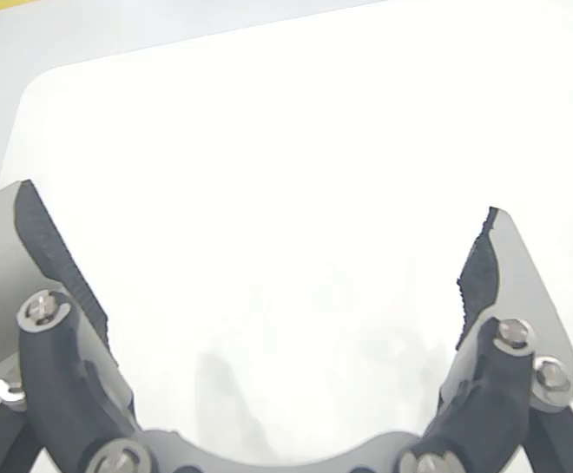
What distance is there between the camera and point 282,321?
0.783 ft

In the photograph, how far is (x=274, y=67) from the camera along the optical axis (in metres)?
0.329

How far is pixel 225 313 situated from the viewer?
0.800ft

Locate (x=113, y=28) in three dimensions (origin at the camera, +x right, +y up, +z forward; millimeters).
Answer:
(-638, 763, 1435)

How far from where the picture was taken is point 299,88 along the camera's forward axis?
1.036 feet

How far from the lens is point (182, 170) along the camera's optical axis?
0.959ft

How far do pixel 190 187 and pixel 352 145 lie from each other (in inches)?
4.60

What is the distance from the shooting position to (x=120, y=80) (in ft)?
1.123

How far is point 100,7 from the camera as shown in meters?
1.519

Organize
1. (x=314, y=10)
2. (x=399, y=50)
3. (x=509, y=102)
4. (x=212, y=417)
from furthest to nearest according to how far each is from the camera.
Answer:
(x=314, y=10) > (x=399, y=50) > (x=509, y=102) > (x=212, y=417)

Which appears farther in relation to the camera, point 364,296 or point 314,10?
point 314,10

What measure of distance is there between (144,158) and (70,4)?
5.632ft

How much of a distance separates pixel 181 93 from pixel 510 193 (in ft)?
0.831

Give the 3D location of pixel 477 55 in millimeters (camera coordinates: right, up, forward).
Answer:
(151, 141, 312)

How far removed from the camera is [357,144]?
287 millimetres

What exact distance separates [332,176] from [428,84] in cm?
11.1

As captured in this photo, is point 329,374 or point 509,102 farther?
point 509,102

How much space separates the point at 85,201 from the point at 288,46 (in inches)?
8.07

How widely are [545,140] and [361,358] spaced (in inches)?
7.56

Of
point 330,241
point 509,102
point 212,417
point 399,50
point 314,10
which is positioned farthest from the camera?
point 314,10

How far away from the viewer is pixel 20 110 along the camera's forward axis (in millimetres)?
339

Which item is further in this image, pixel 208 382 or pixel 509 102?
pixel 509 102

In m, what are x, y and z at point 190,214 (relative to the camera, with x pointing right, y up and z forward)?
(-0.064, 0.014, 0.275)
